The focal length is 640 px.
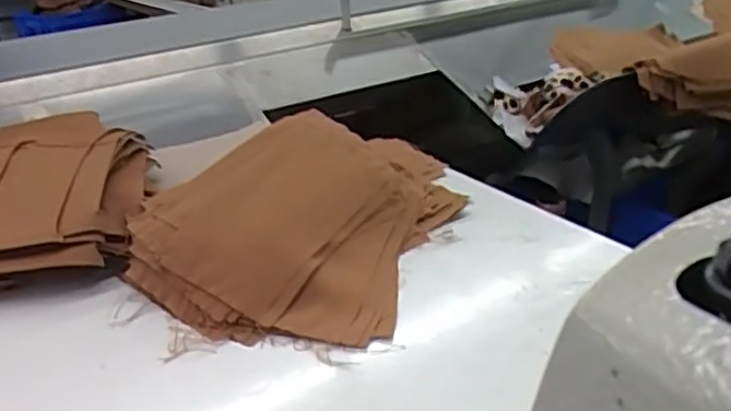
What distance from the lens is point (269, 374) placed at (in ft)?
1.399

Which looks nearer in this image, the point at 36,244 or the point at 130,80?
the point at 36,244

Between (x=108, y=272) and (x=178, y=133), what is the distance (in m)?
0.407

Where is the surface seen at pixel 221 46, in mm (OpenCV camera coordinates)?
(-246, -269, 1081)

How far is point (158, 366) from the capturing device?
0.422m

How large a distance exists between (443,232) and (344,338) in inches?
6.78

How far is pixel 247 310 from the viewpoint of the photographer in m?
0.452

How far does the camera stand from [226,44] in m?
1.065

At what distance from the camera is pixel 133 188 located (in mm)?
603

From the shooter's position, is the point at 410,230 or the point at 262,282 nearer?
the point at 262,282

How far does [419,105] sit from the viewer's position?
1139 mm

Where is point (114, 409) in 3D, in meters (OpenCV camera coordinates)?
(-0.168, 0.136, 0.411)

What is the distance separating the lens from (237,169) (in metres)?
0.529

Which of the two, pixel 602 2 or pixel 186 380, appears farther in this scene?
pixel 602 2

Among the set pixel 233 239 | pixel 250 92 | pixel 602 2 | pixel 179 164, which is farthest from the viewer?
pixel 602 2

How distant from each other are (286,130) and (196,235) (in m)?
0.142

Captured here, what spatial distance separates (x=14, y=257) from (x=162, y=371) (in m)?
0.166

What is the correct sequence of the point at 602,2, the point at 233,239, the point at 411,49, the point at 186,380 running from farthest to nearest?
the point at 602,2 > the point at 411,49 > the point at 233,239 > the point at 186,380

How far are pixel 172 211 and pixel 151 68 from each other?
0.513 meters

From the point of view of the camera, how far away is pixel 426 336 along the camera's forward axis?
44.9 centimetres

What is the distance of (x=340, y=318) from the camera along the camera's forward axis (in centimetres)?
45.6

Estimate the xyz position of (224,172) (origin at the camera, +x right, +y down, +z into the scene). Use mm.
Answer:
(-119, -28, 533)

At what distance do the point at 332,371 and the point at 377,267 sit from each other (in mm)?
109
